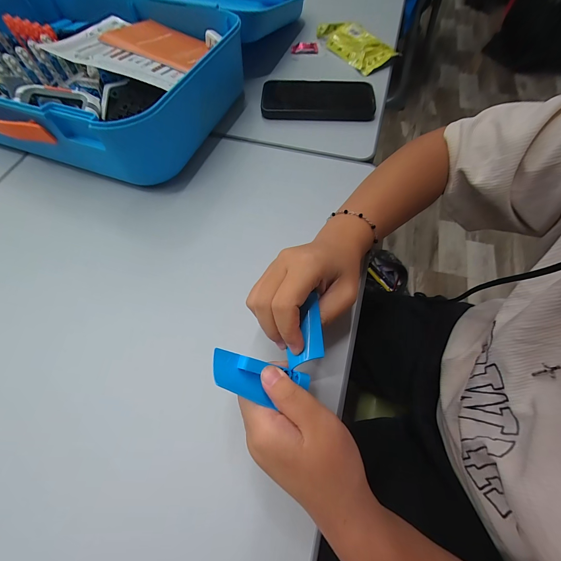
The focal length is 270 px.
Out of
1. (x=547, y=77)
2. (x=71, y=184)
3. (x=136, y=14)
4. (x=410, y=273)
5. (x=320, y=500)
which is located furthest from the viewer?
(x=547, y=77)

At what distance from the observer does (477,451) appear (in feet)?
0.847

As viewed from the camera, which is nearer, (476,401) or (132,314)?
(476,401)

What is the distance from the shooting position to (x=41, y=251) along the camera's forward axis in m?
0.410

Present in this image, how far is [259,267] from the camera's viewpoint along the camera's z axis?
0.547 metres

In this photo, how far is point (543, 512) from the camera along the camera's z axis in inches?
7.19

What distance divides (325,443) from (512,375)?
0.640ft

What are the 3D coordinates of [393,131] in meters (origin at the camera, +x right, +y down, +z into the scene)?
(0.533, -0.705, 1.279)

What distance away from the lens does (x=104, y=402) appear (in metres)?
0.489

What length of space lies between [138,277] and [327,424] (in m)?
0.451

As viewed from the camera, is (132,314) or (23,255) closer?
(23,255)

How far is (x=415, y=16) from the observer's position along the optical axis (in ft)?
3.703

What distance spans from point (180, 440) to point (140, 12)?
742 millimetres

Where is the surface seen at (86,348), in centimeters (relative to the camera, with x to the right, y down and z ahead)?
(-34.8, 12.3, 48.7)

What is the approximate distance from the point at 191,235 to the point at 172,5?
13.24 inches

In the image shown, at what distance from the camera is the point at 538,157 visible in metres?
0.242

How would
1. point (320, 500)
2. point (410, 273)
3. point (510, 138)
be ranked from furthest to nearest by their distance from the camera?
point (410, 273), point (510, 138), point (320, 500)

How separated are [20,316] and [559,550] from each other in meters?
0.644

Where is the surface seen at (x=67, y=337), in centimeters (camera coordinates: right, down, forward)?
(-36.7, 9.9, 46.8)

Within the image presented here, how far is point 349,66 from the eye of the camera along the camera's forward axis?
460mm

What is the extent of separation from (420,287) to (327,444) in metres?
0.900

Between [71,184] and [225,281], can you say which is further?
[225,281]

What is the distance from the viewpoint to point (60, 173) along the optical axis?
0.367 meters
